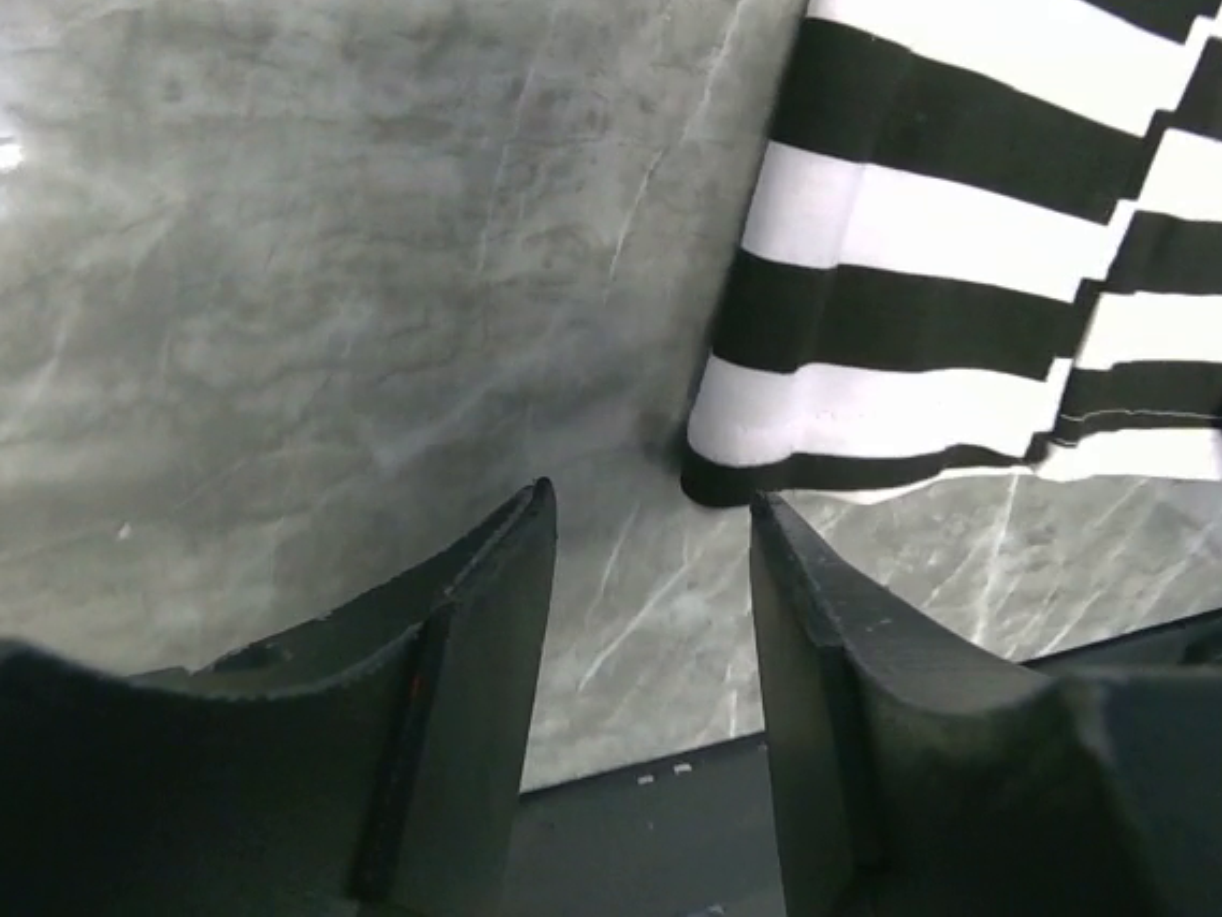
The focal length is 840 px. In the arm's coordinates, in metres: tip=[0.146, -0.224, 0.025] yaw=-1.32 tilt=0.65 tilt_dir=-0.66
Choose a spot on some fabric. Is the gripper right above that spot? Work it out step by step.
Fabric: pixel (1070, 153)
Where the gripper would land: (608, 461)
Offset right in the image ≈ 0.103 m
Offset up in the image ≈ 0.050 m
Image right, in the arm's axes = (cos(yaw), sin(yaw)) = (cos(-1.32), sin(-1.32)) = (0.248, -0.969)
Image up, in the arm's axes = (-sin(yaw), cos(yaw)) = (0.969, 0.248)
Move = offset right * image right + offset up * image up = 0.103 * (0.248, -0.969) + 0.050 * (0.969, 0.248) = (0.074, -0.087) m
Target = tip + move = (0.146, -0.224) + (0.074, -0.087) = (0.220, -0.311) m
Distance to move = sqrt(0.074^2 + (-0.087)^2) = 0.114 m
Lined up (within 0.02 m)? 0.114 >= 0.02, so no
